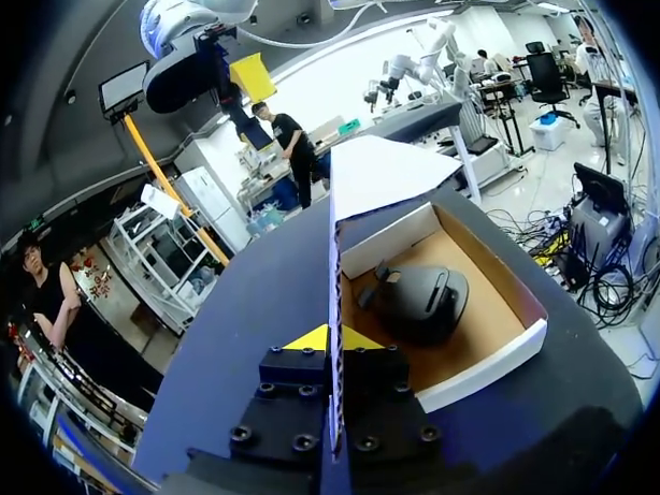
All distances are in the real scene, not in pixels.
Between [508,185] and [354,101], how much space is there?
147.10 inches

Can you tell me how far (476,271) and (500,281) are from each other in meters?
0.033

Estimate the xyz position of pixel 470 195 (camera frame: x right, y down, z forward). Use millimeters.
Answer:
(1044, -384, 1431)

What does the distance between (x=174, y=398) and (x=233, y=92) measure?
49.0 cm

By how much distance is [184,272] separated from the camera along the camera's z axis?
2.744 metres

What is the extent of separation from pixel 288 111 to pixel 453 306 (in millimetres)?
5006

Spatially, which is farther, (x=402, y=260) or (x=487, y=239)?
(x=402, y=260)

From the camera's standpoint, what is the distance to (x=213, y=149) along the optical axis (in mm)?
4410

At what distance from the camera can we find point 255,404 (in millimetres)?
64

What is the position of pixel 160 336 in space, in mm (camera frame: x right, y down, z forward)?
(-3089, 1630, 3048)

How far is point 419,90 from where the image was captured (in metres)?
3.116

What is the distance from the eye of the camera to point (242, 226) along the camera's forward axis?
4465 millimetres

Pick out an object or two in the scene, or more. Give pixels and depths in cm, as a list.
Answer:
- box floor (478, 326): 14.1 cm
- stand (419, 302): 17.4 cm

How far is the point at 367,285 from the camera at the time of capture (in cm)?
25.8

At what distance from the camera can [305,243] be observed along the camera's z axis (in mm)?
479

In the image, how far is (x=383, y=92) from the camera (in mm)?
1651

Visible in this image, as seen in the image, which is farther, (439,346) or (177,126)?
(177,126)

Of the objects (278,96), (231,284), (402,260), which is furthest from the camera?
(278,96)
